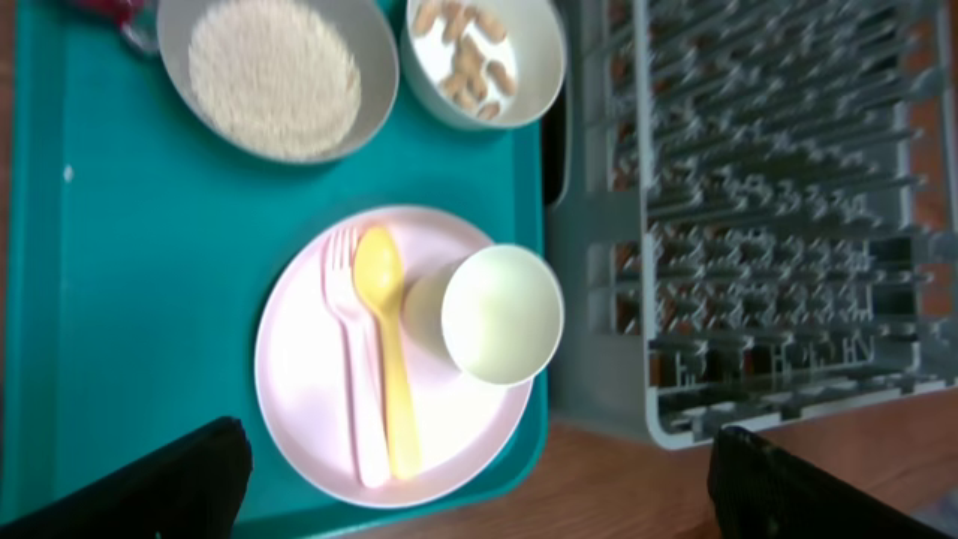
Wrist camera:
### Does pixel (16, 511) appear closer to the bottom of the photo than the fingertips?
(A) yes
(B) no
(A) yes

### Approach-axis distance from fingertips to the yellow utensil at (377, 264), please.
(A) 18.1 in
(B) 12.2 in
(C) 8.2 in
(C) 8.2 in

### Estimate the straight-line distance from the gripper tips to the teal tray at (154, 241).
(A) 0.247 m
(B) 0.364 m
(A) 0.247 m

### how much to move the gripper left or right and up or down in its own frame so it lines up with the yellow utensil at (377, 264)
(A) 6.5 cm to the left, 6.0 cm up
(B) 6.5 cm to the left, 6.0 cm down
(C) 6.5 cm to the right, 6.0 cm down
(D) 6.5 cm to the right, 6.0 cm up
(B) 6.5 cm to the left, 6.0 cm down

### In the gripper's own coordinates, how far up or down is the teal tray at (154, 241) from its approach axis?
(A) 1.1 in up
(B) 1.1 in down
(B) 1.1 in down

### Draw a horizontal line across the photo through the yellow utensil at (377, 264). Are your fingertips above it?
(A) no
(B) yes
(A) no

